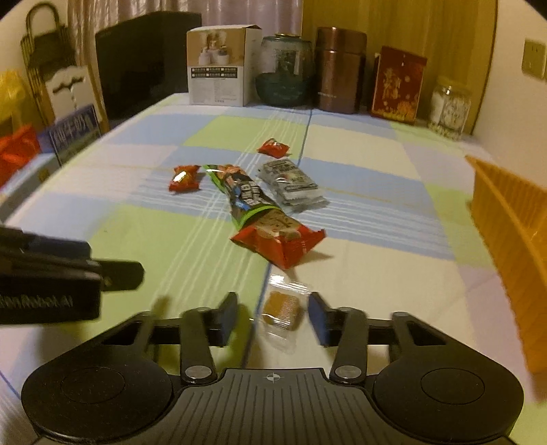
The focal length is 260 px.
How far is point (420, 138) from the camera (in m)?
0.428
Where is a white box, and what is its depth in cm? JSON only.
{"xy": [223, 56], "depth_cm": 41.9}
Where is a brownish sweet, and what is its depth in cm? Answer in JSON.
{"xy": [282, 308], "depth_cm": 15.1}
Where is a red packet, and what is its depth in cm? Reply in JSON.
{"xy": [185, 179], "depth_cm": 25.6}
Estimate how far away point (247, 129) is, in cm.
39.9
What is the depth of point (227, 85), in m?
0.464
